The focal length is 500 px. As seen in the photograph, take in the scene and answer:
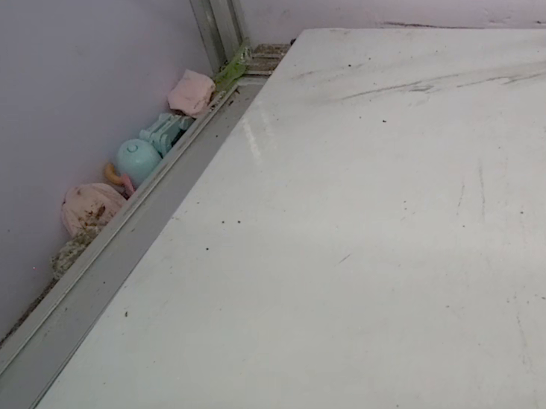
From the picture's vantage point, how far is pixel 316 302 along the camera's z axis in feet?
0.750

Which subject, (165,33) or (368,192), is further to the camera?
(165,33)

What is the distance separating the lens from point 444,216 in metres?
0.247

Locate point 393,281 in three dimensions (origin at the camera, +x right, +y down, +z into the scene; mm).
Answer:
(56, 34, 224)

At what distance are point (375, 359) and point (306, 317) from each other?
0.040m

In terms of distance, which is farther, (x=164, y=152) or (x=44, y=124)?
(x=164, y=152)

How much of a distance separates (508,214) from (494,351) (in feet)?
0.259

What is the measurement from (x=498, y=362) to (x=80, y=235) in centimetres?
28.0

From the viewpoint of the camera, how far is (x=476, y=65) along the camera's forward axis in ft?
1.141

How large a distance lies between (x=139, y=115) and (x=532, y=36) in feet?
1.005

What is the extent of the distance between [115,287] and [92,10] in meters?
0.197

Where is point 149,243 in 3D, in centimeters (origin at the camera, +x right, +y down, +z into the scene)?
(-6.4, 2.2, 29.8)

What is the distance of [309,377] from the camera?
20.1 centimetres

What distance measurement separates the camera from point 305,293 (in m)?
0.235

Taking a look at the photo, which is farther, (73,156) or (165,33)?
(165,33)

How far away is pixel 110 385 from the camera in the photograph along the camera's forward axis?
228mm

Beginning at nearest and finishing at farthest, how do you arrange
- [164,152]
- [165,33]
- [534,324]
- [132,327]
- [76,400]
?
[534,324]
[76,400]
[132,327]
[164,152]
[165,33]

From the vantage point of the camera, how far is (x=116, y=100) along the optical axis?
41.2 cm

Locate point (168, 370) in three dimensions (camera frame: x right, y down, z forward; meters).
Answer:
(-0.043, 0.068, 0.225)

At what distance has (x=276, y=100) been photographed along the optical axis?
37.7 cm

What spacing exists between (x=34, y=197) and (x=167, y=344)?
0.163 meters

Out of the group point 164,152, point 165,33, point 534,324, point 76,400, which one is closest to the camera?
point 534,324

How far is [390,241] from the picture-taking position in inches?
9.62
